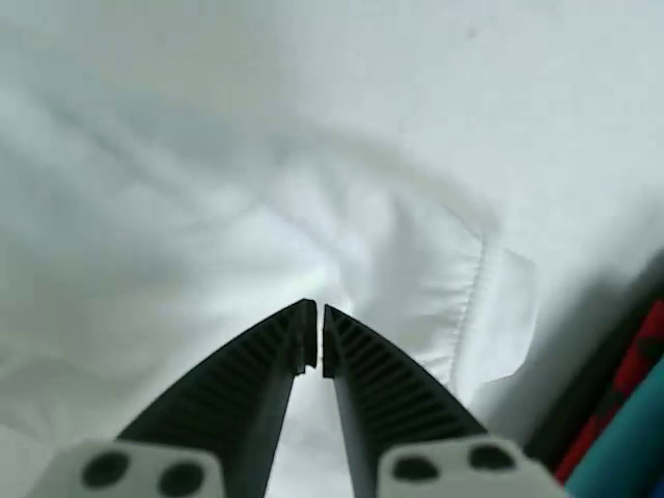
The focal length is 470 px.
more distant: the spot at (227, 372) or the white shirt at pixel (208, 208) ... white shirt at pixel (208, 208)
distance from the spot at (363, 223) to the white shirt at pixel (208, 208) (centimetres) ... 6
the spot at (363, 223) camera range (centimetres) ... 19
the spot at (90, 283) camera range (centimetres) ... 19
deeper object, the spot at (444, 453) vs the spot at (608, 33) ... spot at (608, 33)
the spot at (90, 283) to the spot at (608, 33) dist (centimetres) ... 22
the spot at (136, 232) observed depth (centimetres) ... 18
Distance (the spot at (444, 453), the spot at (136, 232)) (centimetres) ... 15
